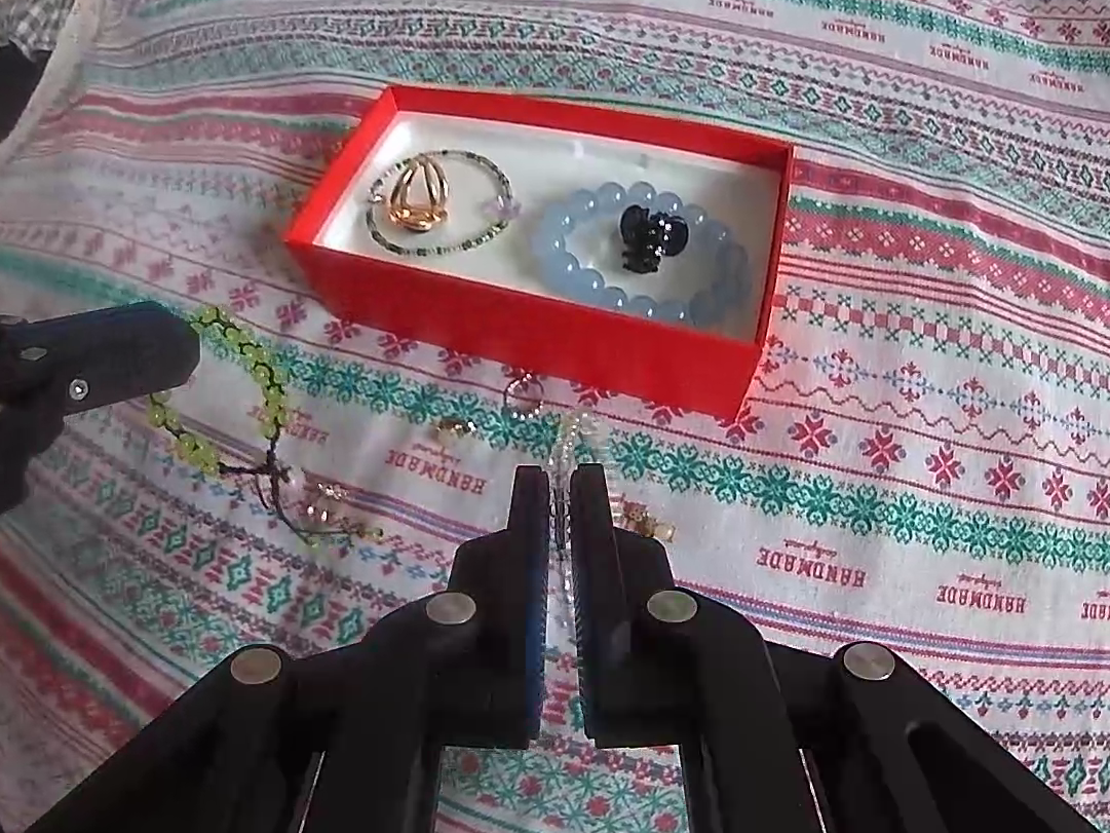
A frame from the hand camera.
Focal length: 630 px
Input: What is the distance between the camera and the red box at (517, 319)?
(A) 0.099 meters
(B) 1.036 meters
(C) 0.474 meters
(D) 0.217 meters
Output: D
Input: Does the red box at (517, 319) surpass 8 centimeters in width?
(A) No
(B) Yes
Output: B
